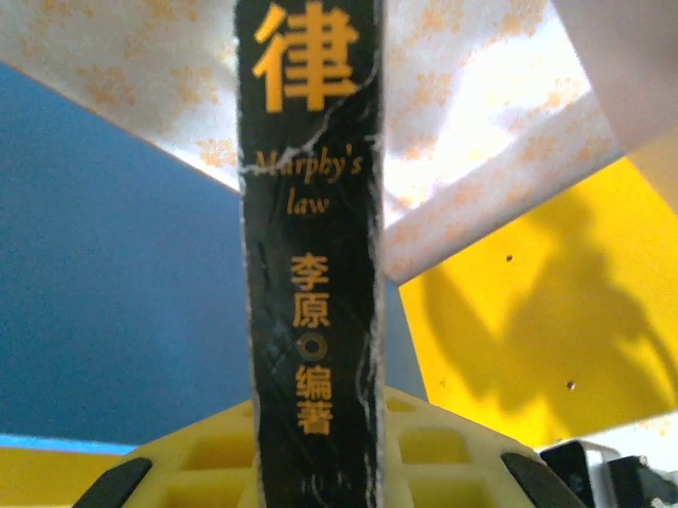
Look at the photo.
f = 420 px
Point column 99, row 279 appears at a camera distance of 21.7 cm.
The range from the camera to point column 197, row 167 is 56.0 cm.
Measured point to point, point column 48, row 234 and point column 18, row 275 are 2.8 cm apart.
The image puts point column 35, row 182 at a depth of 21.8 cm.
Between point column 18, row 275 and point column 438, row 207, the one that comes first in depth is point column 18, row 275.
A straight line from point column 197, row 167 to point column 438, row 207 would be 39.2 cm long.
